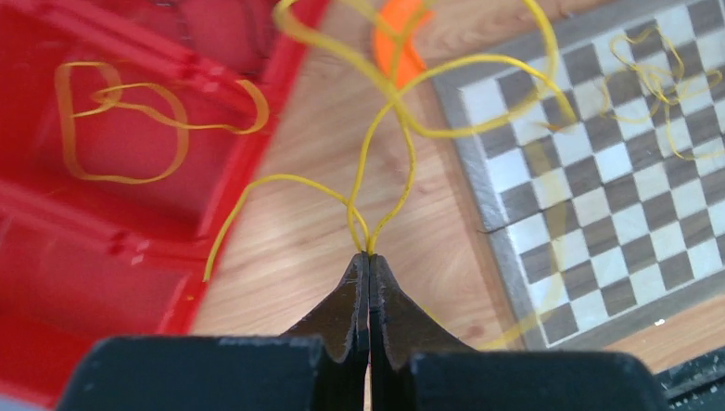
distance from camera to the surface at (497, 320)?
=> Approximately 37.0 centimetres
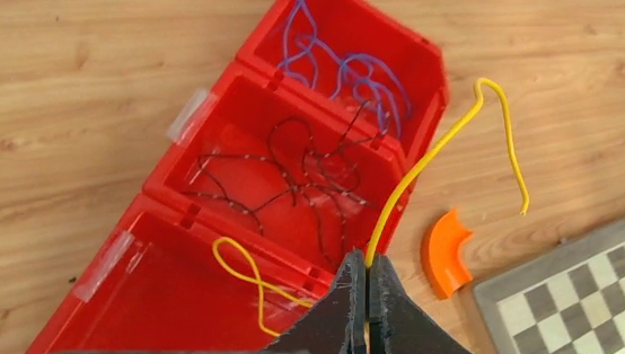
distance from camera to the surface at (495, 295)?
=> Approximately 42.3 centimetres
